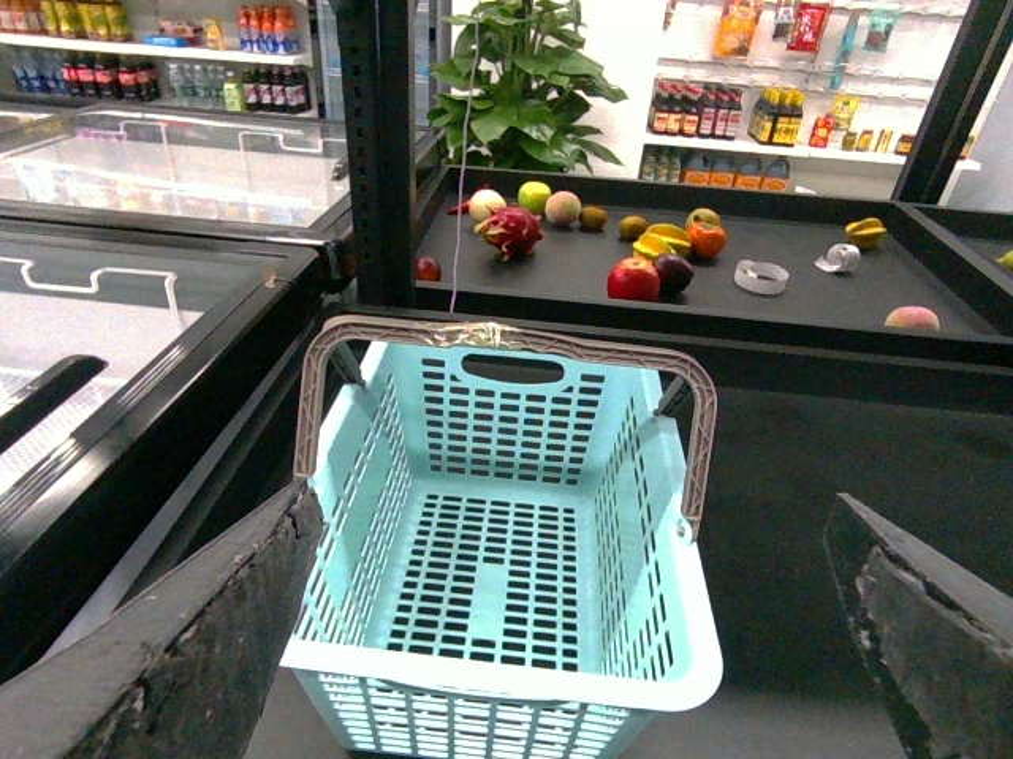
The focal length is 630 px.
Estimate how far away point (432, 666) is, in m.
0.35
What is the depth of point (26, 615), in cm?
44.5
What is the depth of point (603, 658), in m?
0.57
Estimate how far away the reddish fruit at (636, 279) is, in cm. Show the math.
Real span ≈ 9.4 cm
Endpoints: (608, 279), (659, 279)
Span in the image = 659 - 608 = 51 px
Depth = focal length × real span / span in the image = 630 × 9.4 / 51 = 116.1 cm
